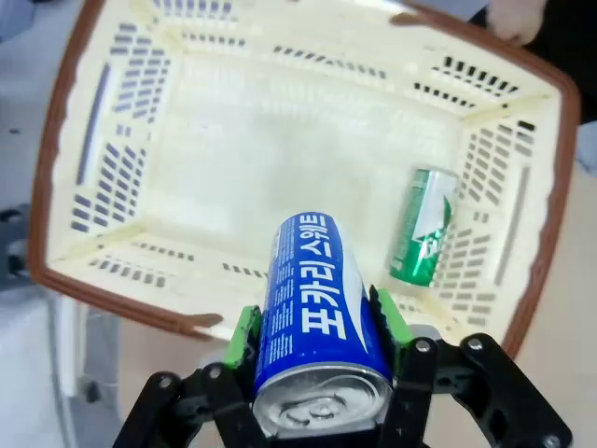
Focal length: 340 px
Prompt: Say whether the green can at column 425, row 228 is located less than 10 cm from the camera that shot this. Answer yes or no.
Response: no

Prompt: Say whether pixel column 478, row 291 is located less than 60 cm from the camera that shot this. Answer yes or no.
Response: yes

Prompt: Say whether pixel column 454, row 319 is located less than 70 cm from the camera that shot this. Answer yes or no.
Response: yes

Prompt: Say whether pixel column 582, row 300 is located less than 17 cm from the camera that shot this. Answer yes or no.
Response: no

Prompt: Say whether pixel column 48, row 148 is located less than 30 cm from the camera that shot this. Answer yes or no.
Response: yes

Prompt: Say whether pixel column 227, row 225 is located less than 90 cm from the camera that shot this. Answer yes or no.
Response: yes

